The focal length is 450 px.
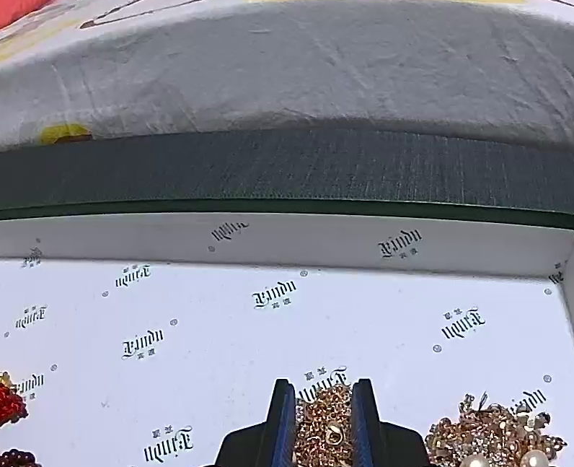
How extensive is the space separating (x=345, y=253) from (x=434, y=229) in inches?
1.53

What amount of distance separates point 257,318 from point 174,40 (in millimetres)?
297

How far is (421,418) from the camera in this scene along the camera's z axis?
0.133 m

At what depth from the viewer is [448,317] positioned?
0.163 metres

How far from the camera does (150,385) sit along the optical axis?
0.157 meters

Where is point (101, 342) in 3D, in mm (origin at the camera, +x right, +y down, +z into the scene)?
(-81, 45, 176)

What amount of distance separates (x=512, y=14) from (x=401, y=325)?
10.61 inches

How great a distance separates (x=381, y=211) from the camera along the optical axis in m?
0.171

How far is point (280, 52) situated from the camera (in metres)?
0.344

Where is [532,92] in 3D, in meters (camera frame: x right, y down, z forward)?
(0.187, -0.116, 0.297)

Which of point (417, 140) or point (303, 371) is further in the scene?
point (417, 140)

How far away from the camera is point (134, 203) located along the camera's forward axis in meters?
0.195

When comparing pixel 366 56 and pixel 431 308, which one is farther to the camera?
pixel 366 56

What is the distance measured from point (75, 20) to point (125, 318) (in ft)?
2.007

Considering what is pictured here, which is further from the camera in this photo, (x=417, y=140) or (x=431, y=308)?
(x=417, y=140)

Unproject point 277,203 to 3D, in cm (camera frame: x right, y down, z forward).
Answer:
(-0.4, -1.2, 18.0)

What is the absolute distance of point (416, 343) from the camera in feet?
0.512

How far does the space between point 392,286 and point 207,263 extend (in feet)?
0.276

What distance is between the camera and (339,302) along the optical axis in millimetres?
176

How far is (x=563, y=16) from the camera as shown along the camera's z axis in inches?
10.83

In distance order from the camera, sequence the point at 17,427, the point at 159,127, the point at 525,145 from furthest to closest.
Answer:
1. the point at 159,127
2. the point at 525,145
3. the point at 17,427

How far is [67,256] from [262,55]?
226 millimetres

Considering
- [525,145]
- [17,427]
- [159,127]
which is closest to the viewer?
[17,427]
